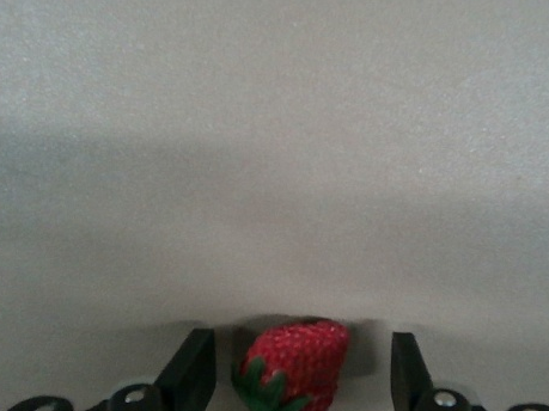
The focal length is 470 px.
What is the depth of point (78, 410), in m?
0.15
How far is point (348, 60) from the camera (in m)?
0.15
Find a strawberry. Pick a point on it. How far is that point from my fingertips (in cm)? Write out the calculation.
Where the fingertips would meet: at (302, 370), depth: about 16.4 cm
Strawberry: at (286, 378), depth: about 13.4 cm
Forward = object depth - fingertip depth = 13.4 - 16.4 = -3.0 cm
Right of the fingertips: about -0.3 cm
Down from the fingertips: about -0.9 cm
Total distance = sqrt(forward^2 + right^2 + down^2) = sqrt((-3.0)^2 + (-0.3)^2 + (-0.9)^2) = 3.1 cm
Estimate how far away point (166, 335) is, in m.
0.16
